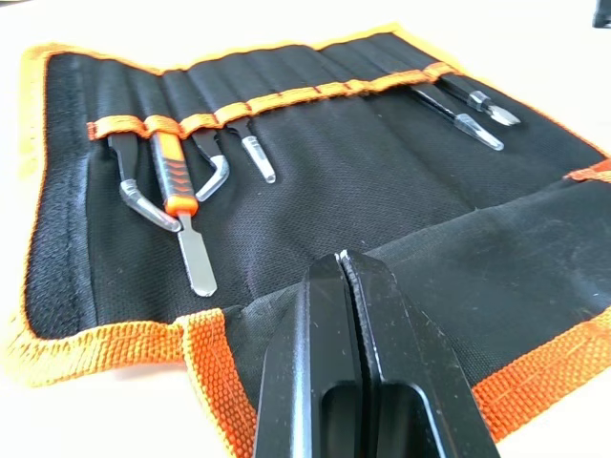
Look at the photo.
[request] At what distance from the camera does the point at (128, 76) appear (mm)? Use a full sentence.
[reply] The scene depth at the point at (128, 76) is 175 mm.
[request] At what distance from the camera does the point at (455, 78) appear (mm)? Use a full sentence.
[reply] The scene depth at the point at (455, 78) is 185 mm.
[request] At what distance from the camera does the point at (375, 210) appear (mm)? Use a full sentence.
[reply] The scene depth at the point at (375, 210) is 125 mm.
